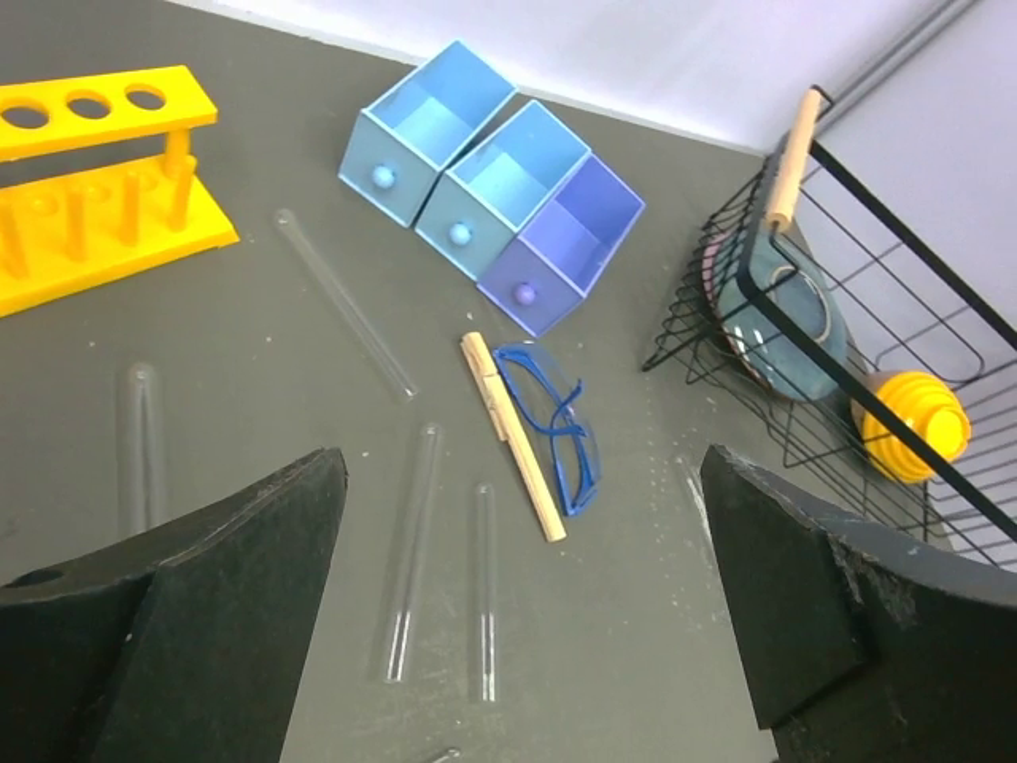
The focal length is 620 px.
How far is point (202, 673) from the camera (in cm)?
8.5
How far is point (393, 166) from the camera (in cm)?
49.9
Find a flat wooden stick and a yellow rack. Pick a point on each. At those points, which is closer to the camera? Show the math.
Flat wooden stick: at (512, 434), depth ≈ 48.7 cm
Yellow rack: at (96, 183), depth ≈ 38.4 cm
Compare the depths: 38.4 < 48.7
Closer: yellow rack
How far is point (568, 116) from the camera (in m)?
0.74
